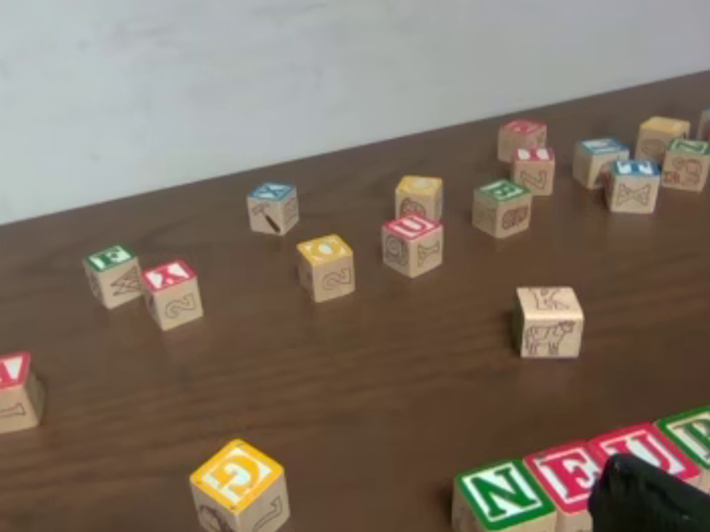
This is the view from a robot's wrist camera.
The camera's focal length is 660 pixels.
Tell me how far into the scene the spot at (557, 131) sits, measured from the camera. Roughly 66.5 cm
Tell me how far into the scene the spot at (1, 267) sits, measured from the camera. Roughly 49.5 cm
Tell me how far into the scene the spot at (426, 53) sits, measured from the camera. Roughly 65.0 cm
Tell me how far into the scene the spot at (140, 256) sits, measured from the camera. Roughly 49.6 cm
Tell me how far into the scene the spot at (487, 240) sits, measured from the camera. Roughly 49.1 cm
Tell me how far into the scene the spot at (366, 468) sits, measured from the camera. Roughly 31.4 cm
